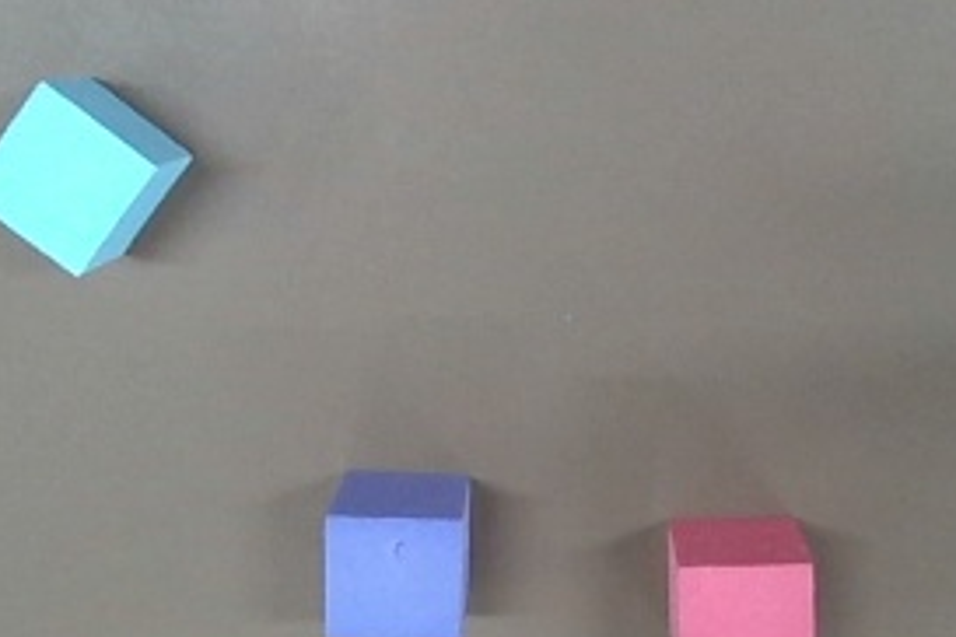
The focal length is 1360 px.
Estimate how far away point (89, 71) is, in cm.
62.0
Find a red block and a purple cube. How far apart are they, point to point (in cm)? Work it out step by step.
Red block: pixel (737, 603), depth: about 59.4 cm
Purple cube: pixel (393, 558), depth: about 59.6 cm
Difference across the image: about 15.2 cm
Depth difference = 59.6 - 59.4 = 0.2 cm
Distance = sqrt(difference across the image^2 + depth difference^2) = sqrt(15.2^2 + 0.2^2) = 15.2 cm
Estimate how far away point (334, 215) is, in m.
0.630
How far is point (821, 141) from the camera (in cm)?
62.0
